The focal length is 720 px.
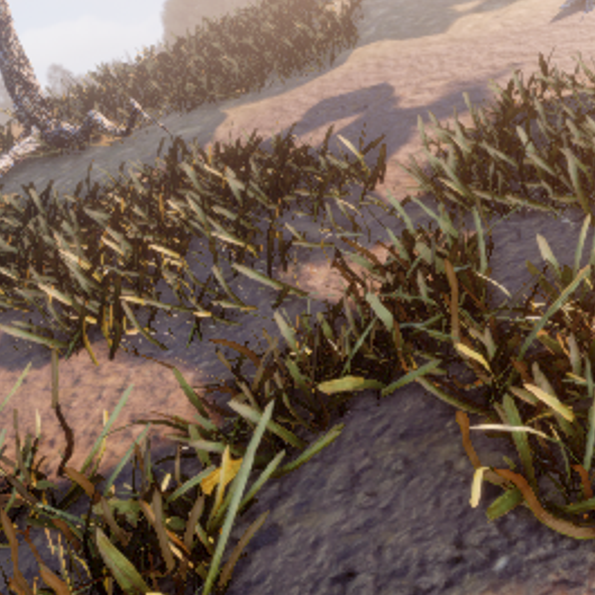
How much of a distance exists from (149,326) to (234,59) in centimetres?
1304

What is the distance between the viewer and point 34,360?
9651mm

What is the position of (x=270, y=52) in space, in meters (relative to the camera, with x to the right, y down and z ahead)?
(-0.67, -7.02, 20.38)

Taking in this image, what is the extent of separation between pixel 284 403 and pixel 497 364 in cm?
186

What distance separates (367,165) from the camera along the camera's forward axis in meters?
11.7

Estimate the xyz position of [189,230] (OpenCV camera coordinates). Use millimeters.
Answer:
(-1543, -1072, 11346)

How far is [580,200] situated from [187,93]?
15.9 meters

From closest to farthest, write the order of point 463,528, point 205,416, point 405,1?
point 463,528
point 205,416
point 405,1

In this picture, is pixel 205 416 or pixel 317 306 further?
pixel 317 306

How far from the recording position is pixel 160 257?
1135 centimetres

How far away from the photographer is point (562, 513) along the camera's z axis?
407 centimetres

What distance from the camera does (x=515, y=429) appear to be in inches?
167

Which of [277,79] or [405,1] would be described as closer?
[277,79]

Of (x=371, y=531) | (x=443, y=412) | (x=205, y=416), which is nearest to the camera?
(x=371, y=531)

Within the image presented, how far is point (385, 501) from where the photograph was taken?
510cm

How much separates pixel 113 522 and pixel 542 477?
9.09 ft

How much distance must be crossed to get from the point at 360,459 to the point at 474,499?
1.99 meters

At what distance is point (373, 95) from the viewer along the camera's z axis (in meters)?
15.4

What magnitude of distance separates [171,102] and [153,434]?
15756 millimetres

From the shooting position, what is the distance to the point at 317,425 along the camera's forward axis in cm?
604

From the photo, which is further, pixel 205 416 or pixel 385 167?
pixel 385 167

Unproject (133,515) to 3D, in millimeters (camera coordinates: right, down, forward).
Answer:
(-1063, 1468, 5384)

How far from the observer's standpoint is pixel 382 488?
5.22 metres
